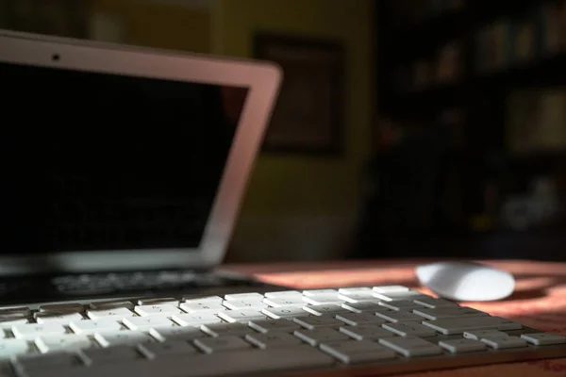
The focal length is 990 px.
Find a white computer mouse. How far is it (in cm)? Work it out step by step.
Location: (466, 281)
Endpoints: (417, 275), (514, 286)
Size in pixels = sqrt((514 - 417)^2 + (286 - 275)^2) = 98 px
Real size ≈ 5.9 cm
Distance = focal length * real size / size in pixels = 990 * 5.9 / 98 = 59.6 cm
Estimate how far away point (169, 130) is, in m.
0.653
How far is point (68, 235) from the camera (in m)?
0.643
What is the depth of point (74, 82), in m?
0.625
